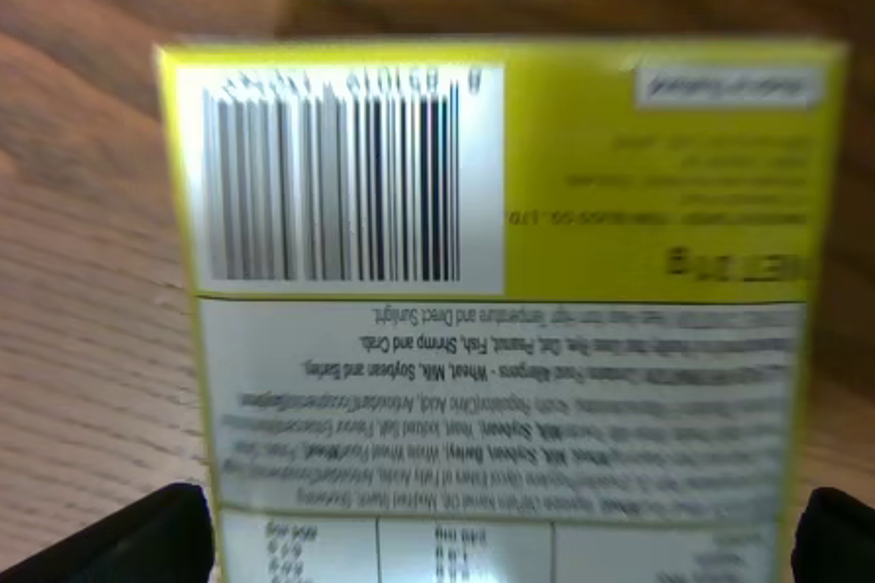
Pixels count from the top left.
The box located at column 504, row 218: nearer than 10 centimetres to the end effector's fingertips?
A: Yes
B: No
A
